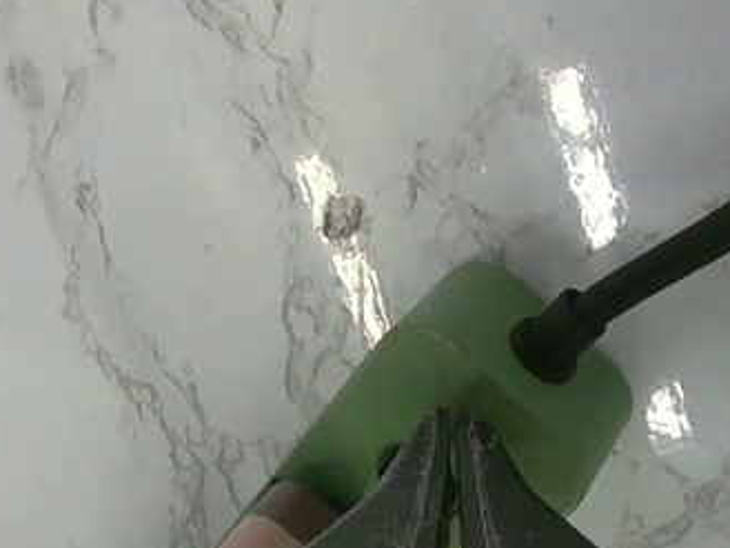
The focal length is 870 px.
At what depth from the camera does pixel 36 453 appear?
0.290m

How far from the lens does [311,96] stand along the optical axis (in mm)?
181

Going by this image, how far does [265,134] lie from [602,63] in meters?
0.077

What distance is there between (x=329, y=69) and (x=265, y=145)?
0.082ft

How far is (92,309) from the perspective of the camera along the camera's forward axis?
246mm

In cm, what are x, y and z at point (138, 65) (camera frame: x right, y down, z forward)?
(-5.0, -4.7, 20.4)

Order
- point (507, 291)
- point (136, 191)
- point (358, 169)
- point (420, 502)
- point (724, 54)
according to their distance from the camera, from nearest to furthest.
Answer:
1. point (420, 502)
2. point (724, 54)
3. point (507, 291)
4. point (358, 169)
5. point (136, 191)

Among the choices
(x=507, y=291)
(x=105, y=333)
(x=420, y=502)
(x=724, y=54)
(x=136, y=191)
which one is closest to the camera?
(x=420, y=502)

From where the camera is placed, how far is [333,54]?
0.174 metres

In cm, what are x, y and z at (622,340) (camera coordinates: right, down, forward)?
(4.9, 1.3, 16.0)

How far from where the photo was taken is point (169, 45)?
0.197 m

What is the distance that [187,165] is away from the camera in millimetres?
207

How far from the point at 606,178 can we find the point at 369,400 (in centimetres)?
5.8

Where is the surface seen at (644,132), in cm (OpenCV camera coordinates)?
(4.8, -2.4, 14.5)

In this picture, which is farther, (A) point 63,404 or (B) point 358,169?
(A) point 63,404

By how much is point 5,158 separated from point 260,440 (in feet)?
0.333

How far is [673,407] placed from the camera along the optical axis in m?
0.159

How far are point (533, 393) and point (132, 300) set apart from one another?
126mm

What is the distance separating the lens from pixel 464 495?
0.110 metres

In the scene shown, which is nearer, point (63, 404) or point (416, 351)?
point (416, 351)

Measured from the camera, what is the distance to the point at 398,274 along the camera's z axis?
0.605ft

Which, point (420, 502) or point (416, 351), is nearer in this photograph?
point (420, 502)
